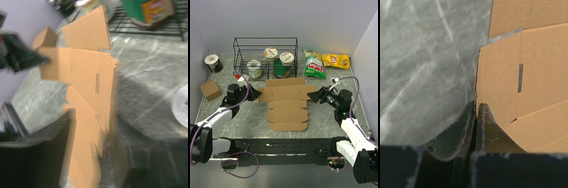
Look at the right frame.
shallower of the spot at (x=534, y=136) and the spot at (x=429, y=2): The spot at (x=534, y=136).
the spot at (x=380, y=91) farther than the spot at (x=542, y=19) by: 6.3 cm.
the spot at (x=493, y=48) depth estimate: 16.7 cm.
